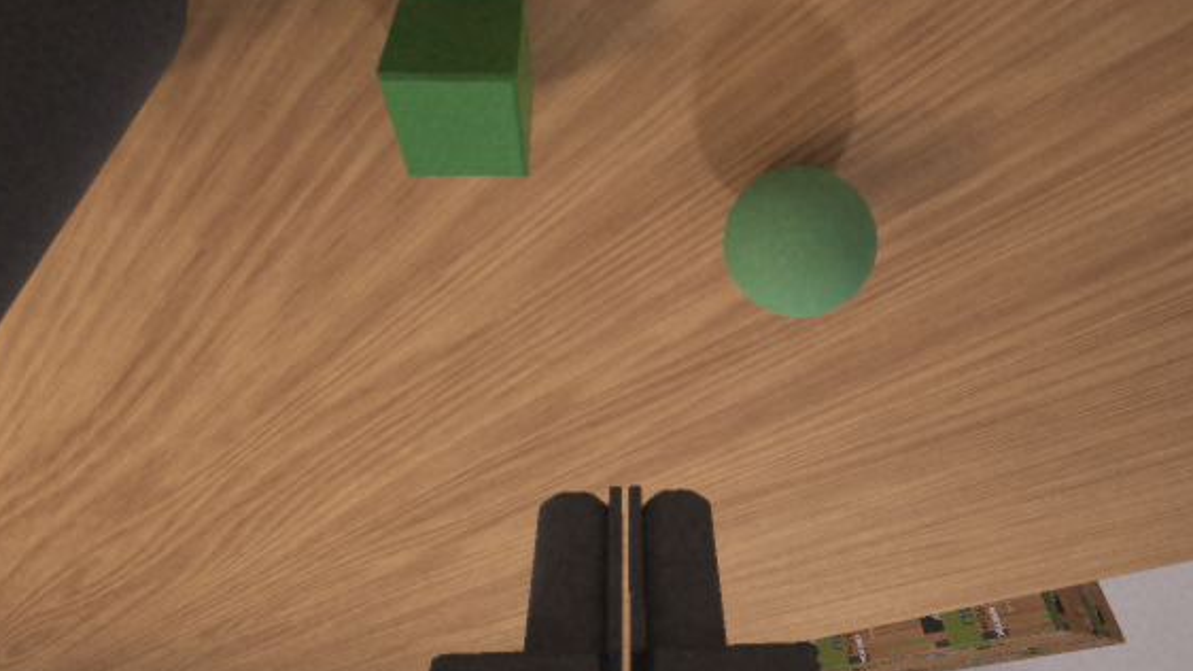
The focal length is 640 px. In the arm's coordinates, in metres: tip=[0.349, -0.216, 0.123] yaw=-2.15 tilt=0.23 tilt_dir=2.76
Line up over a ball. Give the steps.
Ball: pixel (801, 241)
Where the gripper would land: (608, 175)
Gap right in the image ≈ 0.044 m
Gap up in the image ≈ 0.008 m (measured parallel to the ground, though from here the point appears below the landing spot)
Image right, in the arm's axes = (cos(yaw), sin(yaw)) = (cos(-2.15), sin(-2.15)) = (-0.547, -0.837)
Image up, in the arm's axes = (-sin(yaw), cos(yaw)) = (0.837, -0.547)
Move = gap right · image right + gap up · image up = 0.044 · (-0.547, -0.837) + 0.008 · (0.837, -0.547) = (-0.017, -0.041) m
Target = tip + move = (0.349, -0.216) + (-0.017, -0.041) = (0.332, -0.257) m
Distance to move = √((-0.017)² + (-0.041)²) = 0.044 m
Lined up before the move (within 0.02 m)? 0.044 ≥ 0.02, so no
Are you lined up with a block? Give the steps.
Block: pixel (459, 81)
Where the gripper would land: (608, 175)
Gap right in the image ≈ -0.026 m
Gap up in the image ≈ 0.054 m
Image right, in the arm's axes = (cos(yaw), sin(yaw)) = (cos(-2.15), sin(-2.15)) = (-0.547, -0.837)
Image up, in the arm's axes = (-sin(yaw), cos(yaw)) = (0.837, -0.547)
Move = gap right · image right + gap up · image up = -0.026 · (-0.547, -0.837) + 0.054 · (0.837, -0.547) = (0.059, -0.008) m
Target = tip + move = (0.349, -0.216) + (0.059, -0.008) = (0.408, -0.224) m
Distance to move = √(0.059² + (-0.008)²) = 0.060 m
Lined up (within 0.02 m)? 0.060 ≥ 0.02, so no
